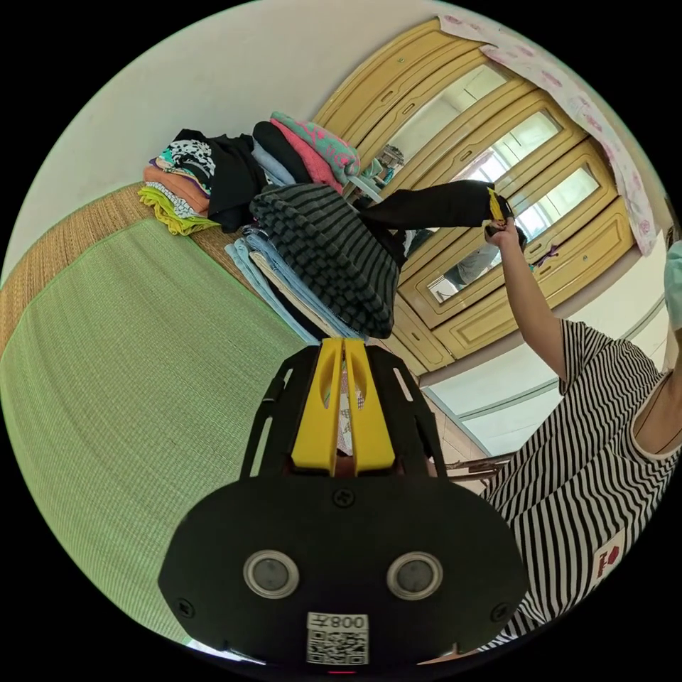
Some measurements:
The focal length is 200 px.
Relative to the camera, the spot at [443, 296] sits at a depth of 1126 mm.
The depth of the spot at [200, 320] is 364 mm.
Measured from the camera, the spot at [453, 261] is 948 mm away.
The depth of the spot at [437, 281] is 1085 mm.
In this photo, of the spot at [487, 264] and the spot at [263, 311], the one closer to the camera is the spot at [263, 311].
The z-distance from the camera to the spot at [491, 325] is 1036 mm.
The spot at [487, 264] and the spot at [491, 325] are 371 mm apart.
